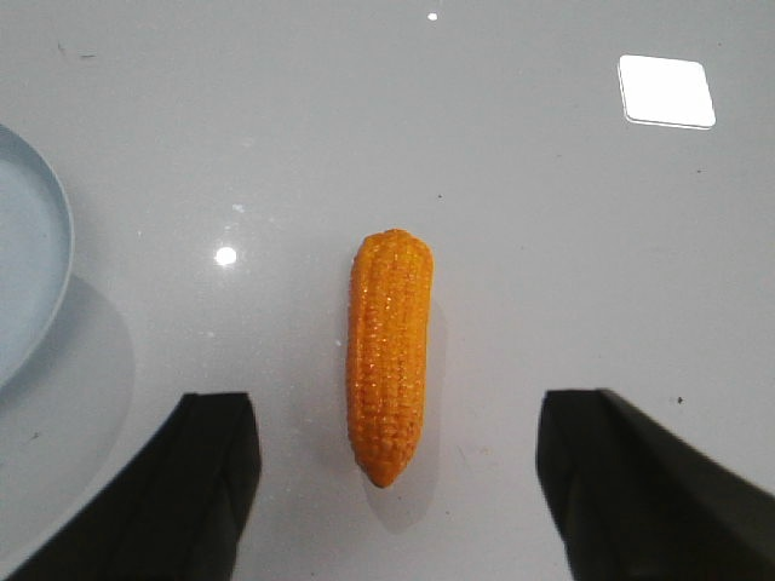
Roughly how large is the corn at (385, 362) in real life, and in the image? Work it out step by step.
Actual size ≈ 13.5 cm
Edges: (378, 485), (394, 229)
Size in the image = sqrt((394 - 378)^2 + (485 - 229)^2) = 256 px
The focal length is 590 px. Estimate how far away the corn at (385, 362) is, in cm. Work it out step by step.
Depth = focal length * actual size / size in the image = 590 * 13.5 / 256 = 31.1 cm
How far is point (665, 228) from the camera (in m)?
0.394
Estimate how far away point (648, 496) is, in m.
0.084
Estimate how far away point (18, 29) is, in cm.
45.1
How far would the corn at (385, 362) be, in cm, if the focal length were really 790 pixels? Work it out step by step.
Depth = focal length * actual size / size in the image = 790 * 13.5 / 256 = 41.7 cm
